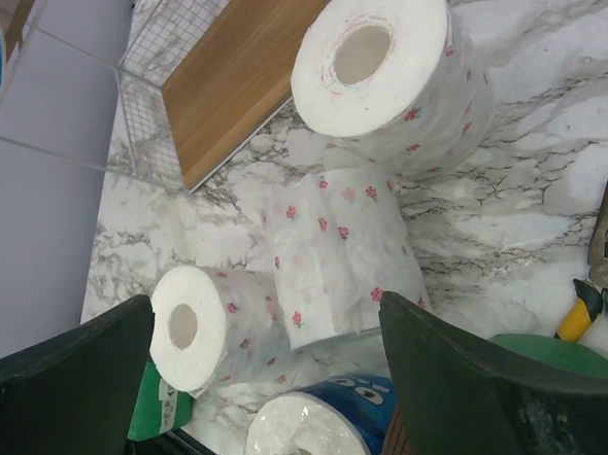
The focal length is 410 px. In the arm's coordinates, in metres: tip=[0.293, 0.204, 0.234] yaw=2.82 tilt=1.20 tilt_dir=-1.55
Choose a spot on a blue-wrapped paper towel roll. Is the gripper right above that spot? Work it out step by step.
Blue-wrapped paper towel roll: pixel (315, 438)
Spot straight below the gripper: (458, 317)
Offset right in the image ~ -0.065 m
Offset up in the image ~ -0.078 m
Image right, in the arm's axes = (cos(yaw), sin(yaw)) = (cos(2.82), sin(2.82)) = (-0.949, 0.316)
Image up, in the arm's axes = (-sin(yaw), cos(yaw)) = (-0.316, -0.949)
Move = offset right * image right + offset up * image up = -0.065 * (-0.949, 0.316) + (-0.078) * (-0.316, -0.949) = (0.086, 0.053) m
New position = tip + move = (0.293, 0.204) + (0.086, 0.053) = (0.379, 0.257) m
Distance to move = sqrt(0.086**2 + 0.053**2) = 0.101 m
Lined up (within 0.02 m)? 0.101 >= 0.02, so no
